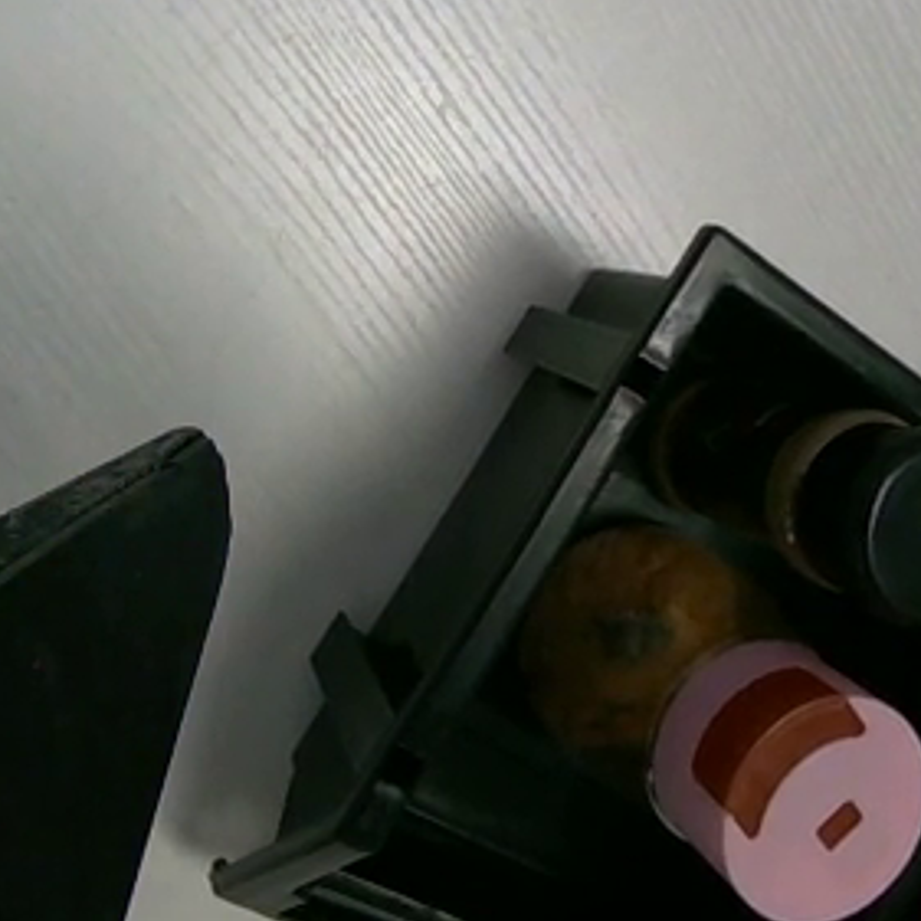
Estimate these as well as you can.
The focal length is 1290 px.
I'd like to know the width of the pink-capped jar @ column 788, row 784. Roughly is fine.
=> Approximately 6 cm.
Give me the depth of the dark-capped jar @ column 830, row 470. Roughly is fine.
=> Somewhere near 26 cm.
